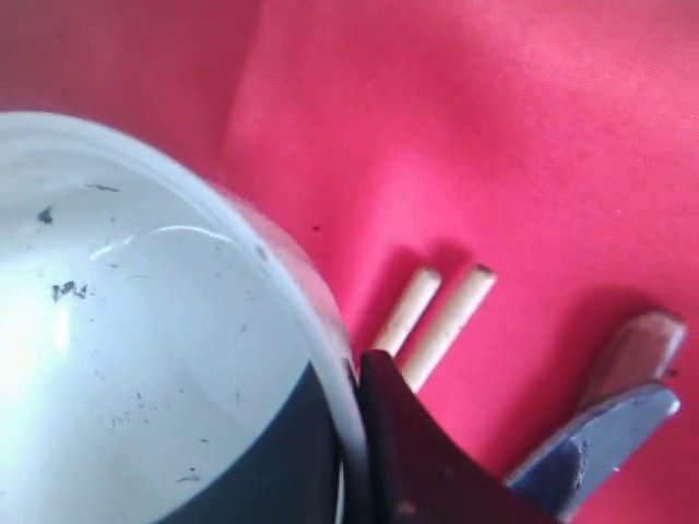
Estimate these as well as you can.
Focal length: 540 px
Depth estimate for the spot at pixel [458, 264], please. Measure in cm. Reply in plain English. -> Roughly 13.8 cm from the viewpoint.
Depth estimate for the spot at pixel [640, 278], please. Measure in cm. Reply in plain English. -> Roughly 12.8 cm from the viewpoint.
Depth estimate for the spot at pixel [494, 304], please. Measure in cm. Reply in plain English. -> Roughly 13.8 cm from the viewpoint.
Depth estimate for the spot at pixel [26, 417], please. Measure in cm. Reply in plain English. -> Roughly 14.4 cm from the viewpoint.
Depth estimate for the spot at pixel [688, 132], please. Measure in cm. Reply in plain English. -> Roughly 11.8 cm from the viewpoint.
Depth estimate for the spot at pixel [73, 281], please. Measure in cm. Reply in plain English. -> Roughly 14.6 cm from the viewpoint.
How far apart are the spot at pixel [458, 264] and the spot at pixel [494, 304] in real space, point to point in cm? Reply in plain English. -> It comes to 1.4 cm.
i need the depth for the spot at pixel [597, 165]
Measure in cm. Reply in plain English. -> Its depth is about 12.5 cm.
